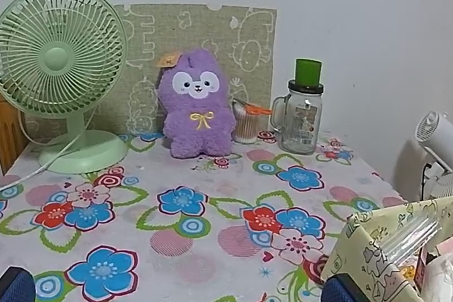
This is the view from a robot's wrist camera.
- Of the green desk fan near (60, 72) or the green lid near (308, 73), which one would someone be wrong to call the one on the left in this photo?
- The green lid
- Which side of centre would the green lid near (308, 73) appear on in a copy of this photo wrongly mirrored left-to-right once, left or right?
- Left
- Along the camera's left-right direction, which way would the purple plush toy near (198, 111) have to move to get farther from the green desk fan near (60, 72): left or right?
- Right
